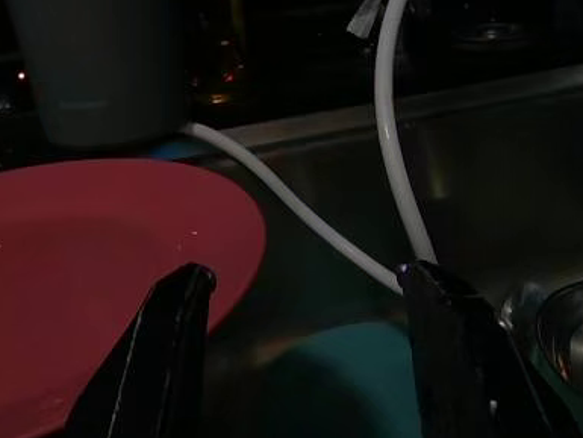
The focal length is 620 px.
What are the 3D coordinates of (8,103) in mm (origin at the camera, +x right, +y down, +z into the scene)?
(-242, -98, 521)

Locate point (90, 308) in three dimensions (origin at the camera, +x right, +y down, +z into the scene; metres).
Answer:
(-0.082, 0.036, 0.251)

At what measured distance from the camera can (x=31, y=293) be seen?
0.268 metres

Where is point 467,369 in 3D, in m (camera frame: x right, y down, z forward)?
(0.022, 0.019, 0.080)

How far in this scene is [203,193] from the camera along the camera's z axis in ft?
0.939

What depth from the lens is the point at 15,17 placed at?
1.302ft

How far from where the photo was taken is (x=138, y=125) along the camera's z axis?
1.389 feet

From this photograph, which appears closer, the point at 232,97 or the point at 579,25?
the point at 232,97

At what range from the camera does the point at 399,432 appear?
18.10 inches

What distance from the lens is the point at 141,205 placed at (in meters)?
0.305

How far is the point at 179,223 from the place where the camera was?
0.929 feet

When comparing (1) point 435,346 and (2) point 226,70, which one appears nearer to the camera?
(1) point 435,346

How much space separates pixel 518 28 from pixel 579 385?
33.1cm

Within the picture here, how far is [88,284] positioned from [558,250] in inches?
17.79

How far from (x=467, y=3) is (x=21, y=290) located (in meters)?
0.505

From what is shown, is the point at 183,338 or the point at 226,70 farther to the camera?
the point at 226,70

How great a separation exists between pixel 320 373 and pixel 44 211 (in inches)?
10.81

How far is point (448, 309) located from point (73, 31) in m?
0.364

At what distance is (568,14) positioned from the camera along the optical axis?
608 mm

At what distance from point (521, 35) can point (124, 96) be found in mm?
375

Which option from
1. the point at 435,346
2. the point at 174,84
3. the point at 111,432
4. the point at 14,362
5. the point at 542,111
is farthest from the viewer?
the point at 542,111

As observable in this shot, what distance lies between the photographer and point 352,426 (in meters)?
0.465

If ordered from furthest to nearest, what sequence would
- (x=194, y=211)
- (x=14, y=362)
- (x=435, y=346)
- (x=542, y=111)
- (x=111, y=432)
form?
(x=542, y=111)
(x=194, y=211)
(x=14, y=362)
(x=435, y=346)
(x=111, y=432)
